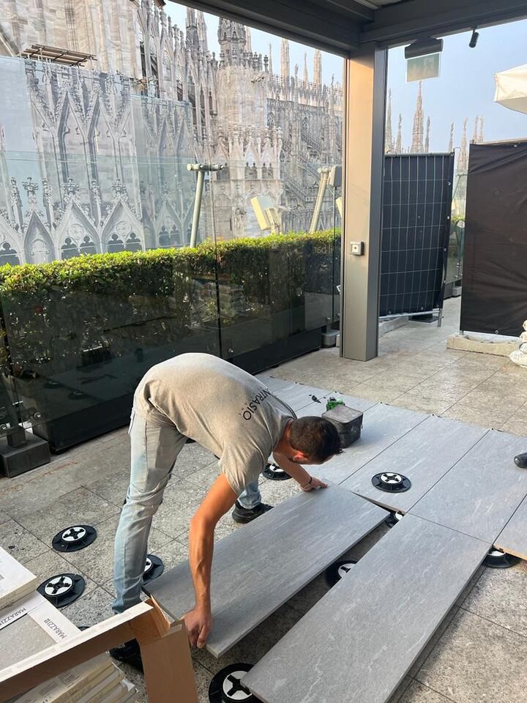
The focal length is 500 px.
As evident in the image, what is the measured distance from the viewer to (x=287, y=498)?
3.08m

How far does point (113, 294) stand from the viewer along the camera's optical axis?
4090 mm

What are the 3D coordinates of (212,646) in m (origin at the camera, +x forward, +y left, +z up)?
(1.91, 0.19, -1.12)

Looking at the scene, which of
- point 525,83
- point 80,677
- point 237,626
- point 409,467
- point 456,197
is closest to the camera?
point 80,677

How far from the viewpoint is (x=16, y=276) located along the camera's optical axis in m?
3.48

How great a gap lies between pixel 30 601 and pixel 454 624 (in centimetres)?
167

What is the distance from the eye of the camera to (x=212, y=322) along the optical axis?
4.99 meters

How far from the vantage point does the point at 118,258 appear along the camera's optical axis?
409 centimetres

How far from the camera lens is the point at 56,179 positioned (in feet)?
11.9

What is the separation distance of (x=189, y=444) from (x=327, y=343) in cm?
292

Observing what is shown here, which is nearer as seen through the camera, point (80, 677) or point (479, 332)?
point (80, 677)

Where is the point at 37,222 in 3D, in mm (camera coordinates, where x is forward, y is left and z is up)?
(3555, 1593, 906)

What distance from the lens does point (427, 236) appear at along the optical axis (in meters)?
6.96

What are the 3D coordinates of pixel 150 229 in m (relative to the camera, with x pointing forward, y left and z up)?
(4.29, 0.96, 1.04)

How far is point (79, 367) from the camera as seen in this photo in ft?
13.0

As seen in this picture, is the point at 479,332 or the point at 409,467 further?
the point at 479,332

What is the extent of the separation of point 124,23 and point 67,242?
13718 mm

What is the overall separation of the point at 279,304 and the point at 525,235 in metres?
2.81

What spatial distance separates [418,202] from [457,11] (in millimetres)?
2584

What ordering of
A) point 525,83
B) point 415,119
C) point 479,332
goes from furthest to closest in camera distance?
point 415,119 → point 479,332 → point 525,83

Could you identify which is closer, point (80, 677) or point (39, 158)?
point (80, 677)

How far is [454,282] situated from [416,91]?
60.2ft

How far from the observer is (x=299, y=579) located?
2.25 m
